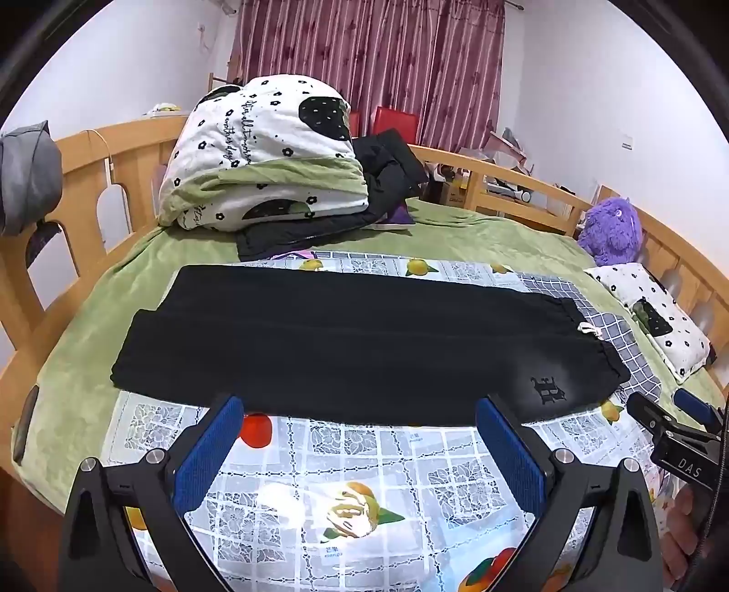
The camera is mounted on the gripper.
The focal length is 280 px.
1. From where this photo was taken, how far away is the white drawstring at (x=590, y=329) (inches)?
roughly 19.3 in
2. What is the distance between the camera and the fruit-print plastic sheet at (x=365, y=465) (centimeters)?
roughly 28.4 cm
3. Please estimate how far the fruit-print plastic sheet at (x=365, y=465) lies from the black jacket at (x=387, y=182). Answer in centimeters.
roughly 73.9 cm
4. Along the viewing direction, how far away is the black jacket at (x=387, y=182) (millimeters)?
roughly 759 mm
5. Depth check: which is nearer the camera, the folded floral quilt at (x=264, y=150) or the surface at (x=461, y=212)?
the folded floral quilt at (x=264, y=150)
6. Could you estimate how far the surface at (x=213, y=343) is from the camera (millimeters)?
roughly 377 mm
